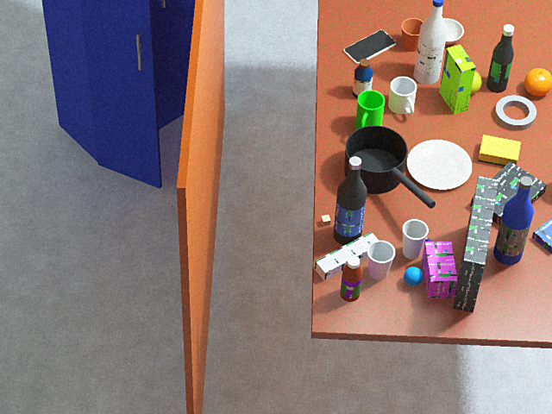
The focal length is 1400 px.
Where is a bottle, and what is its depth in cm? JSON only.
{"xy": [351, 279], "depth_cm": 352.5}
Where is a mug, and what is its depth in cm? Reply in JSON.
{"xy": [402, 96], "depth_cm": 395.7}
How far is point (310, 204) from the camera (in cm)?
486.4
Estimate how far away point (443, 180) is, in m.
3.858
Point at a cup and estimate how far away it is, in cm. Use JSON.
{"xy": [379, 259], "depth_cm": 365.8}
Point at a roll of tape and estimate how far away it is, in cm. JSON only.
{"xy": [512, 122], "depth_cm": 397.3}
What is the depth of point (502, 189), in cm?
380.3
